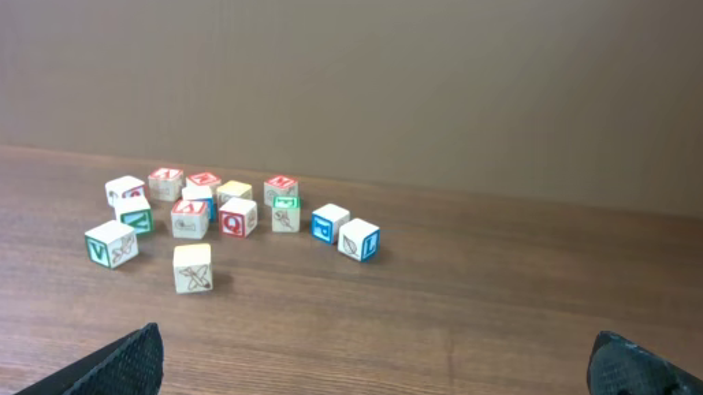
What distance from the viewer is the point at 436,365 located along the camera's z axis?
0.337 m

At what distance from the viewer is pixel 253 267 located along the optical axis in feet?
1.433

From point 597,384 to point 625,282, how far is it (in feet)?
1.462

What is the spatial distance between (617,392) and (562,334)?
336mm

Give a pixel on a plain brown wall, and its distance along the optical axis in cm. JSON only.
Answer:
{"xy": [421, 55], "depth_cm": 56.0}

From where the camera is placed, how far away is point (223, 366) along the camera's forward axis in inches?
12.74

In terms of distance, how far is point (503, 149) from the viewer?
0.606 meters

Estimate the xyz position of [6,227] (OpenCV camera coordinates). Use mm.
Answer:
(-349, 30, 466)

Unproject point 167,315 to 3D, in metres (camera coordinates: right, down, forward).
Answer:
(-0.148, 0.095, 0.367)

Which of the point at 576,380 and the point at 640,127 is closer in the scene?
the point at 576,380

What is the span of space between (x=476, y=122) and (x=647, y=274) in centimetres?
27.3

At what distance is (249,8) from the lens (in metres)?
0.554

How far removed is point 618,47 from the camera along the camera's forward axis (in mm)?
534

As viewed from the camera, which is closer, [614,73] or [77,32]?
[614,73]

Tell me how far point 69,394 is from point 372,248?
0.397 meters

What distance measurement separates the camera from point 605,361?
0.087 meters

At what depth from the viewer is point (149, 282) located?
1.323ft

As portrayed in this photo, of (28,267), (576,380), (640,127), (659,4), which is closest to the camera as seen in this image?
(576,380)
